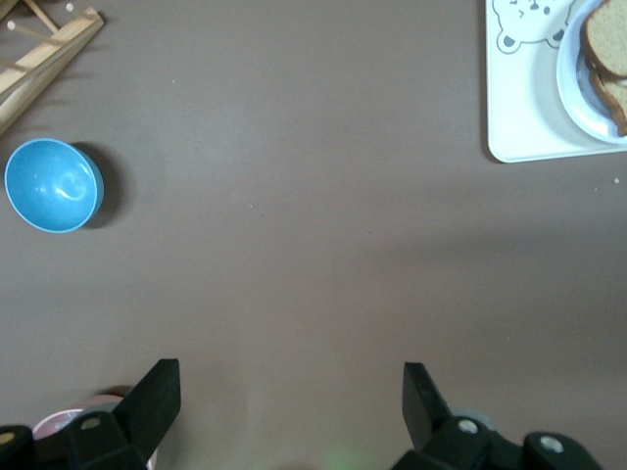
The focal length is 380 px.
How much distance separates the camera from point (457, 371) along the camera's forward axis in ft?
2.113

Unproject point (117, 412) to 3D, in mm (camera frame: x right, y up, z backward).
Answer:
(-61, -53, -116)

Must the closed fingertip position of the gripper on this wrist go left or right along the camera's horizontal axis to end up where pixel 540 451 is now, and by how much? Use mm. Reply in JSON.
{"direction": "right", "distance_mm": 66}

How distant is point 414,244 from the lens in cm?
60.2

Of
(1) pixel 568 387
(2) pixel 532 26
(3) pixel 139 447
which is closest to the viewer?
(3) pixel 139 447

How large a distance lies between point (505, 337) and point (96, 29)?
789 millimetres

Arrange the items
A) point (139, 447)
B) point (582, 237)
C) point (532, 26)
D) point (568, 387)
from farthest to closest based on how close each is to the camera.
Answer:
point (568, 387) > point (582, 237) > point (532, 26) > point (139, 447)

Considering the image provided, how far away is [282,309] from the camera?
0.628m

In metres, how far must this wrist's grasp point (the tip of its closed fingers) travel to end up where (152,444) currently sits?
0.059

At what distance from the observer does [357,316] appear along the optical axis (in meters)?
0.627

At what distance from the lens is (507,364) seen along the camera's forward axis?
0.640 meters

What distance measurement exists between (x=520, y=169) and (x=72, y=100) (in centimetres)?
68.8

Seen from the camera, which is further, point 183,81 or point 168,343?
point 168,343

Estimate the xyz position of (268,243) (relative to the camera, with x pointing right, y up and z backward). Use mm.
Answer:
(-76, -6, -606)

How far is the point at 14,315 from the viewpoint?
640 mm

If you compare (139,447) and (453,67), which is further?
(453,67)

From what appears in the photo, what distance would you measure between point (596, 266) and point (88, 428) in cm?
71.4

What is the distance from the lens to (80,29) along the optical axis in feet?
1.729

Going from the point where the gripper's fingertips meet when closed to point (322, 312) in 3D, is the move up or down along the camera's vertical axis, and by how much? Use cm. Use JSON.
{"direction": "down", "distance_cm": 5.9}

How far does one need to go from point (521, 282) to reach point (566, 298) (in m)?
0.081

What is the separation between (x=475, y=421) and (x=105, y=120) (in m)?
0.636

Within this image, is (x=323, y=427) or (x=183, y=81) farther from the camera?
(x=323, y=427)

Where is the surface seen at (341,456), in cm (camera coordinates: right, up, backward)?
(4.5, -39.4, -68.3)

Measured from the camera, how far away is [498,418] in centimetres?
66.1

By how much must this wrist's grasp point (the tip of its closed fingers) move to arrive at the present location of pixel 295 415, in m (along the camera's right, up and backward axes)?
(-0.027, -0.249, -0.503)

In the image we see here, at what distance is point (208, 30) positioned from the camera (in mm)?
544

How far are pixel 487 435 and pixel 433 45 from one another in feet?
1.855
